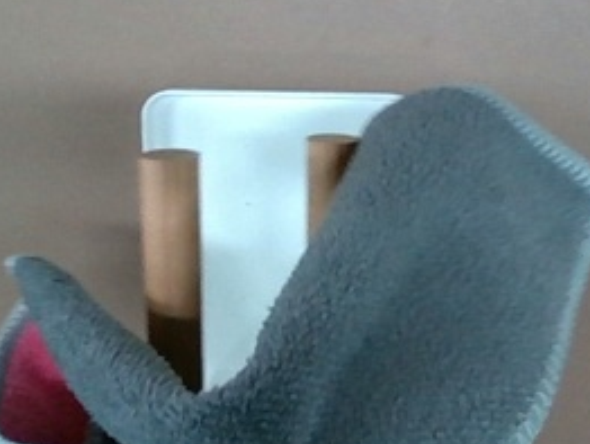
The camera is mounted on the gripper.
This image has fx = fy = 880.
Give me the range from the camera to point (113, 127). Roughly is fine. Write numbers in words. thirty-five centimetres
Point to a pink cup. no pink cup visible
